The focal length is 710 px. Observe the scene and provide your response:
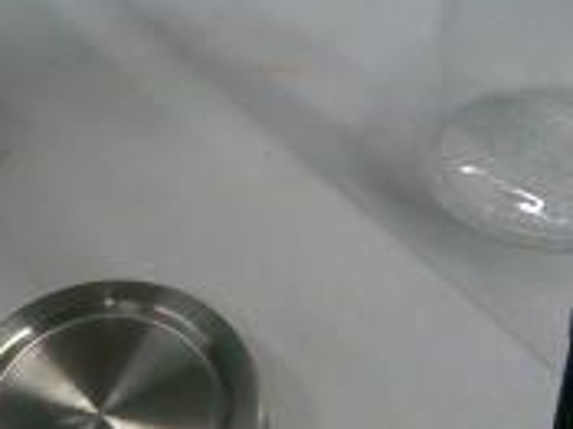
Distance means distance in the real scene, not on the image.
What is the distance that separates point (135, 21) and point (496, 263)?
6.74 inches

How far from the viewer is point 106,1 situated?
29.9 centimetres

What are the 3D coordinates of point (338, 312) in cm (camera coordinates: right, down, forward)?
(1.3, 2.6, 19.0)

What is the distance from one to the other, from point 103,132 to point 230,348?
0.113 m

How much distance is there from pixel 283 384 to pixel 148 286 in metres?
0.041

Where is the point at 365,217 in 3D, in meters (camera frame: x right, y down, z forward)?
(0.022, 0.001, 0.214)

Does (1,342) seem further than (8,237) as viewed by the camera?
No

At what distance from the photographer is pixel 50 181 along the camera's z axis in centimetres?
22.4

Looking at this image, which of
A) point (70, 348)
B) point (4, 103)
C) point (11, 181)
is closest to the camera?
point (70, 348)

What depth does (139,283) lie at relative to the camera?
17.1 cm

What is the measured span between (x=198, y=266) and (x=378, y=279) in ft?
0.161

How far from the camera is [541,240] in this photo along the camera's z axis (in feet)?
0.680

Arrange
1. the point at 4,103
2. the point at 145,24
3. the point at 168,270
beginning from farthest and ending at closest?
the point at 145,24 → the point at 4,103 → the point at 168,270

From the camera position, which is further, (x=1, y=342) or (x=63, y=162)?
(x=63, y=162)

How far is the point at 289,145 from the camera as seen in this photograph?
236 millimetres

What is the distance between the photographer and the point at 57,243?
0.674 ft

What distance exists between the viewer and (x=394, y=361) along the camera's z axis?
0.589 ft

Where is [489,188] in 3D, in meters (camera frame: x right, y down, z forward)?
(0.058, -0.007, 0.221)

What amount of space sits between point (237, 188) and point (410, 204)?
0.168ft

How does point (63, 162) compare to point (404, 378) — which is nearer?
point (404, 378)

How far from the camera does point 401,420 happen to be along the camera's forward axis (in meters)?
0.168

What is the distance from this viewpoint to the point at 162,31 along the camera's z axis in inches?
11.13

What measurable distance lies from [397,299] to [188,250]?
0.195ft
